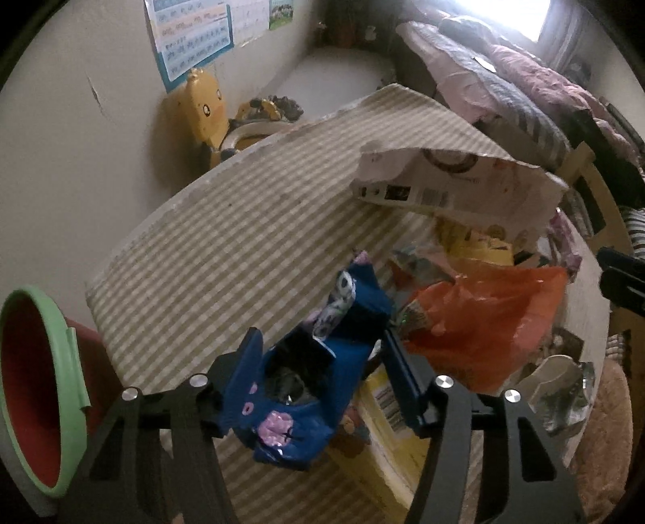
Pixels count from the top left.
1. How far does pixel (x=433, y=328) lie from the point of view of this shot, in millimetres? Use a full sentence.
Pixel (x=433, y=328) sits 121 mm from the camera.
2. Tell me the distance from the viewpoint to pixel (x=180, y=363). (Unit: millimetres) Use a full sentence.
Looking through the camera, pixel (x=180, y=363) is about 144 mm away.
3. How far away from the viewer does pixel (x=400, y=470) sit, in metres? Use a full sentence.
Along the camera's viewing axis, pixel (x=400, y=470) is 0.102 m out.
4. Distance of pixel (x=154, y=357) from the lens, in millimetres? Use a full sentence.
In this image, the depth of pixel (x=154, y=357) is roughly 143 mm.
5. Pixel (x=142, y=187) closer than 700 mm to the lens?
Yep
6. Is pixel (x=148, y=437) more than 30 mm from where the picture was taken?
Yep
